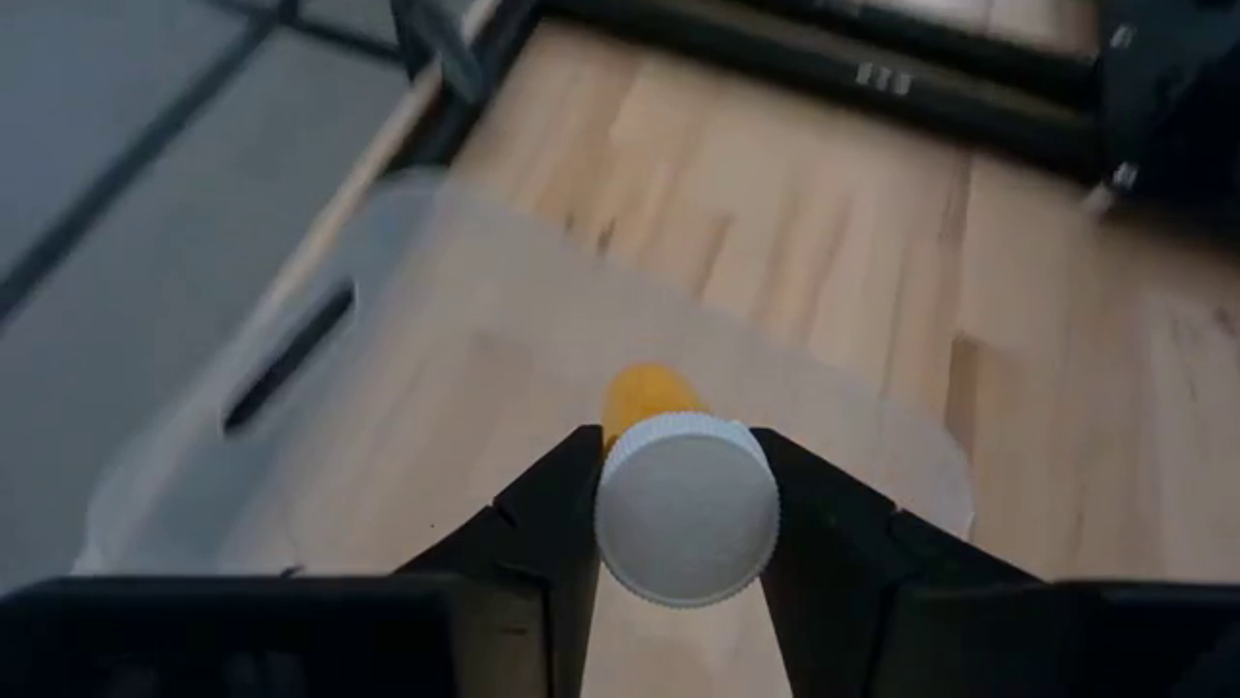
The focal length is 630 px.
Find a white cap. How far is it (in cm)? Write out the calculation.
Pixel: (686, 507)
Opposite edges: (686, 413), (686, 605)
Size in pixels = 605 - 413 = 192 px
True size ≈ 2.6 cm
Depth = focal length * true size / size in pixels = 630 * 2.6 / 192 = 8.5 cm
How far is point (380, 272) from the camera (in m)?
0.273
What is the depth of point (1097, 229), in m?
0.328
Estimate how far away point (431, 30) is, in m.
0.305
